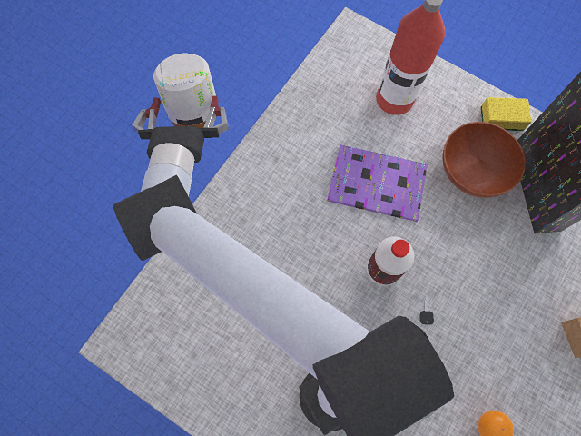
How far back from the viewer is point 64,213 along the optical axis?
181.3cm

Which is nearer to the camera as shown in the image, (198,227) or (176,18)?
(198,227)

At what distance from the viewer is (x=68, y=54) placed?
2.033 metres

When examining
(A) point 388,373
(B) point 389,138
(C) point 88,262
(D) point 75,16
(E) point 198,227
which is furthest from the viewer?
(D) point 75,16

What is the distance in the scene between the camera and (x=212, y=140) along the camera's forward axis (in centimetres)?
192.4

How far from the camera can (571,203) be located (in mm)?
945

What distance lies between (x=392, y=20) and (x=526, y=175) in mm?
1264

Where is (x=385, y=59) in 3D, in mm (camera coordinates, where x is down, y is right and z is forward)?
(-374, 224, 1219)

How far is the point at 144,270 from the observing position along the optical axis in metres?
1.036

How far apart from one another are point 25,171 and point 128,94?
1.533 ft

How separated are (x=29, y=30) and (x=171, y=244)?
185.5 cm

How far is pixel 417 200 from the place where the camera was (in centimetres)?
109.1

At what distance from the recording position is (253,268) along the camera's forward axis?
0.566 metres

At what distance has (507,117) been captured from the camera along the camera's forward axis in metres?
1.130

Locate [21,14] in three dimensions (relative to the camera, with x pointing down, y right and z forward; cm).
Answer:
(-82.5, -108.9, 209.1)

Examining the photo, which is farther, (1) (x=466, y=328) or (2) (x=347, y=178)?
(2) (x=347, y=178)

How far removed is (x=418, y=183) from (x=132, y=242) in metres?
0.653
